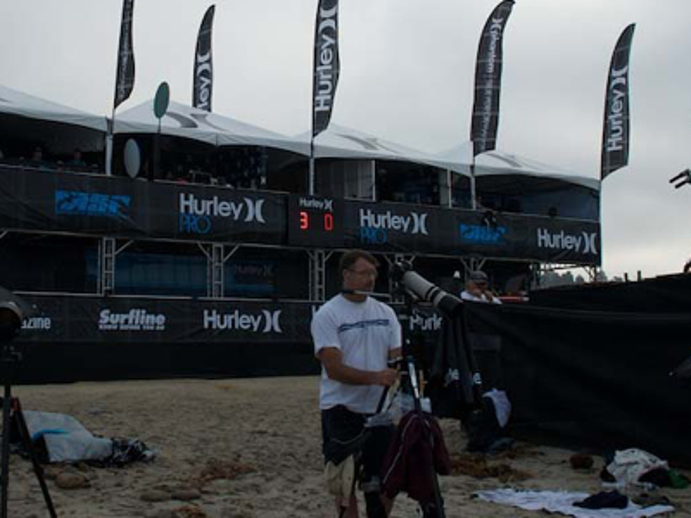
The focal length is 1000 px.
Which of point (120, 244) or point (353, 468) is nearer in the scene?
point (353, 468)

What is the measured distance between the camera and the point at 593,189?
3457 cm

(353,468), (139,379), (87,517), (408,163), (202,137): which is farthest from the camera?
(408,163)

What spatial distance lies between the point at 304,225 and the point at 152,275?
4.07m

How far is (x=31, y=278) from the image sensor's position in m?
23.8

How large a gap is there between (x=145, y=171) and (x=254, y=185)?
3.37 m

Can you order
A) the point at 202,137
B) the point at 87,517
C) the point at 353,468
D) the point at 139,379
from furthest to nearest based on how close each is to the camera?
the point at 202,137 > the point at 139,379 > the point at 87,517 > the point at 353,468

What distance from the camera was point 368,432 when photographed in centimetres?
557

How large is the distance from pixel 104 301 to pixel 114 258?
2.11 meters

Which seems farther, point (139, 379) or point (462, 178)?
point (462, 178)

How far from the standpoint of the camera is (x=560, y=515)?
777cm

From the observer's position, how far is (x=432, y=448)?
5.31 m

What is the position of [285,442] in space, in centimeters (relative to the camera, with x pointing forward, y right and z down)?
(1123, -67, 203)

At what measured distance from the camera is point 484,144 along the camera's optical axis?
28051 millimetres

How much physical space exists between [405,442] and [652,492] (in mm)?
3955

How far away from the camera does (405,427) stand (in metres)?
5.32

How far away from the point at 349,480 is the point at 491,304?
6.42 meters

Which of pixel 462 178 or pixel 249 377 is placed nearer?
pixel 249 377

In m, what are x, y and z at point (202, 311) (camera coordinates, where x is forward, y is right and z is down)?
(22.87, -3.28, 1.21)

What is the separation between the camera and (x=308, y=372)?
24.7 meters

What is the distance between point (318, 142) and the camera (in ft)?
94.0

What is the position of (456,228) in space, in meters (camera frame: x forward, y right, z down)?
(28.59, 3.12, -0.88)

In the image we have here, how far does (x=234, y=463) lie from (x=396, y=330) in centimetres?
465
